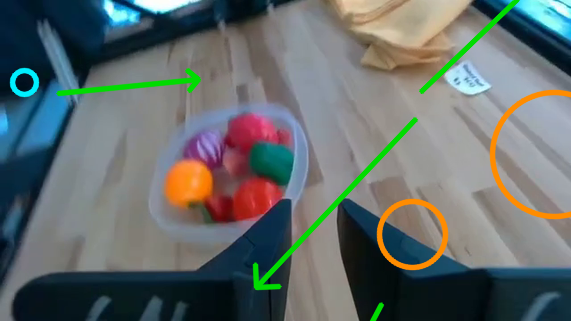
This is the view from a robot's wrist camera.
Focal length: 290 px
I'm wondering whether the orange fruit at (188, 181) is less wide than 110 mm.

Yes

